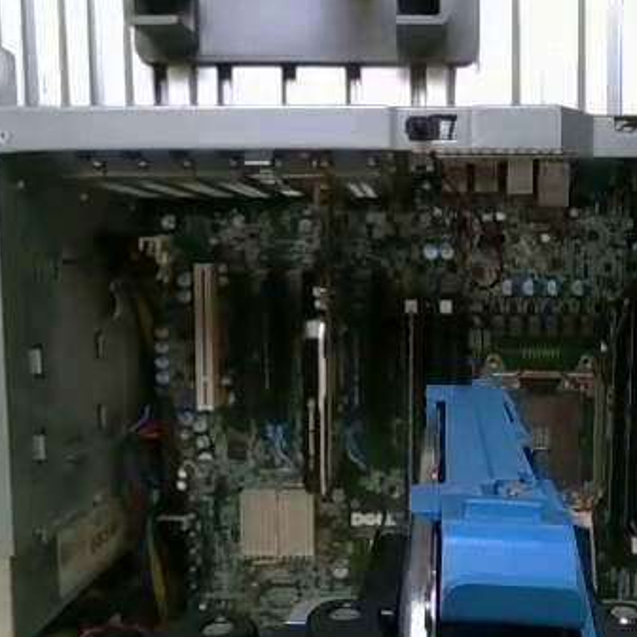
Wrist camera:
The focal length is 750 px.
### Would the right arm have the shorter reach to the motherboard located at (425, 275), if arms stood at the photo's left and right edges?
Yes

### Which side edge of the frame is the motherboard located at (425, 275) closest to: right or left?
Right

